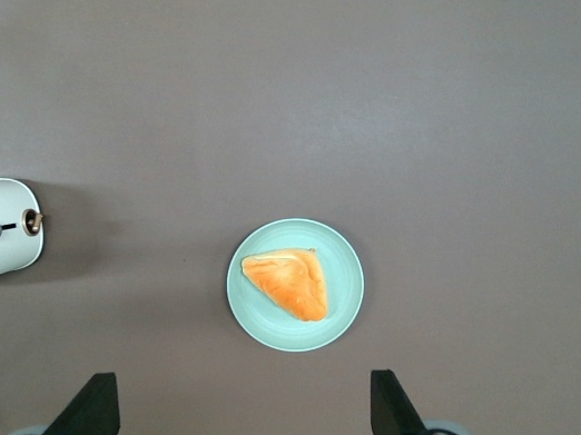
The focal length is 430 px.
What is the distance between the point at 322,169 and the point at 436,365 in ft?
1.155

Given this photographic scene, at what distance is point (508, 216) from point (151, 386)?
23.83 inches

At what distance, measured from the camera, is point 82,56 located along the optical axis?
61.1cm

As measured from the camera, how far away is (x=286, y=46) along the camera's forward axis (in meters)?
0.617

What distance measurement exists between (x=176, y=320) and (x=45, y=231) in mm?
241

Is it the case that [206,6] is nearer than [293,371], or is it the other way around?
[206,6]

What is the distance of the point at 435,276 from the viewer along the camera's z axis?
65.5 centimetres

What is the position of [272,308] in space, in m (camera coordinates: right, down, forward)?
(-0.028, 0.137, 0.644)

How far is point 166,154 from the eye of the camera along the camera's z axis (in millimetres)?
628

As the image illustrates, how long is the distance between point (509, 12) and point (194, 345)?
67.5cm

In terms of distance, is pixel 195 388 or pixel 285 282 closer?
pixel 285 282

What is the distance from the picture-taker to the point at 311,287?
24.42 inches

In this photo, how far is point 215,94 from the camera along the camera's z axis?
0.621m

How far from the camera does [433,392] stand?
67.3 centimetres

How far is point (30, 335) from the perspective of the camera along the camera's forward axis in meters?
0.651

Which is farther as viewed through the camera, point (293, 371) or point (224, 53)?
point (293, 371)

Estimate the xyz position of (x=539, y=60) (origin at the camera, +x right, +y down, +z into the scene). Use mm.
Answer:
(358, -226, 627)

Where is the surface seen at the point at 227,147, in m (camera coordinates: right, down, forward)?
(-0.093, -0.103, 0.629)

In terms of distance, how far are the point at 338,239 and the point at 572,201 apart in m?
0.353

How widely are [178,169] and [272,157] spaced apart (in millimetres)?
140

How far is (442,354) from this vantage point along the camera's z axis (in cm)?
66.7
